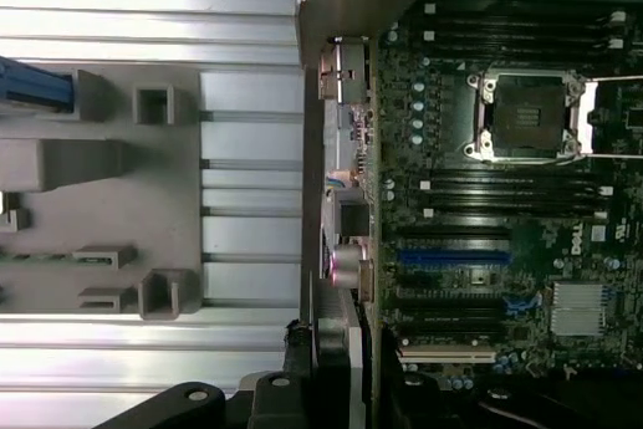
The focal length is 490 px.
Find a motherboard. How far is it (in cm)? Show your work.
Position in the image: (524, 154)
Edges: (521, 374), (536, 5)
Apparent span = √((536 − 521)² + (374 − 5)²) = 369 px
Physical span ≈ 30.5 cm
Depth = focal length × physical span ÷ apparent span = 490 × 30.5 ÷ 369 = 40.5 cm
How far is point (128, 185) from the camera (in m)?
0.41
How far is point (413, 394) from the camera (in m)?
0.10
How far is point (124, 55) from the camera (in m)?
0.40
